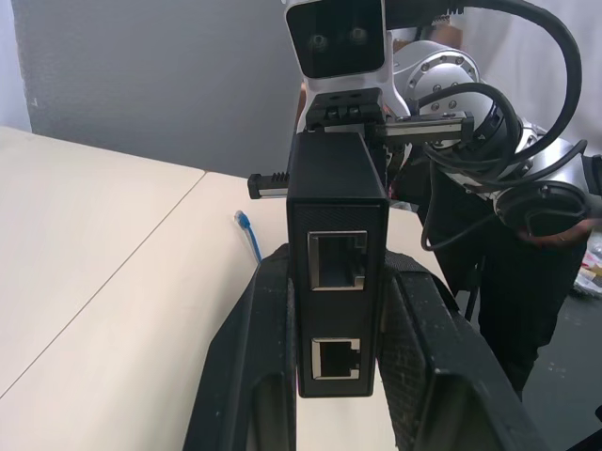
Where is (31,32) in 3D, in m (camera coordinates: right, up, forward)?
(-0.559, 0.401, 0.755)

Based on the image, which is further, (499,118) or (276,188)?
(499,118)

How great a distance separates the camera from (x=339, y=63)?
0.169m

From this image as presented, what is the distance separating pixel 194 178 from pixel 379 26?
0.547 meters

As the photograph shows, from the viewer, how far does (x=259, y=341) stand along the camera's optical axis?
6.2 cm

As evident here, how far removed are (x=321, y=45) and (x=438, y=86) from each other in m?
0.123

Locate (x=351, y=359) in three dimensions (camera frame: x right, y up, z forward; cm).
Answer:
(1.2, -3.2, 8.8)

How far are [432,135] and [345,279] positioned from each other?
117mm

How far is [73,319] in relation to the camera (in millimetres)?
331

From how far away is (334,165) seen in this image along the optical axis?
0.302 ft

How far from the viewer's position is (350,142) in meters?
0.109

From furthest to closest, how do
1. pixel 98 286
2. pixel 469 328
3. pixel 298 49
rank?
1. pixel 98 286
2. pixel 298 49
3. pixel 469 328

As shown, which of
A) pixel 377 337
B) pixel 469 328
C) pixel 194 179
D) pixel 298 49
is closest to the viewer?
pixel 469 328

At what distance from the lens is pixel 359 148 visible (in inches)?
4.05

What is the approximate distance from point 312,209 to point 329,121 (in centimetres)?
10.3

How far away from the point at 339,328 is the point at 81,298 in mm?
353

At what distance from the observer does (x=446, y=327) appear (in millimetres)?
63

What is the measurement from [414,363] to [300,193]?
39 mm

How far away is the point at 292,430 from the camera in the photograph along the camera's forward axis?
6.3 cm

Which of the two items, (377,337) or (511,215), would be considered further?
(511,215)

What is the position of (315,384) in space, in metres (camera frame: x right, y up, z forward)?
(0.003, -0.040, 0.092)

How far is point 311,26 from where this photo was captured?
15.7 centimetres

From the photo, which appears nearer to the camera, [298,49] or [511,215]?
[298,49]
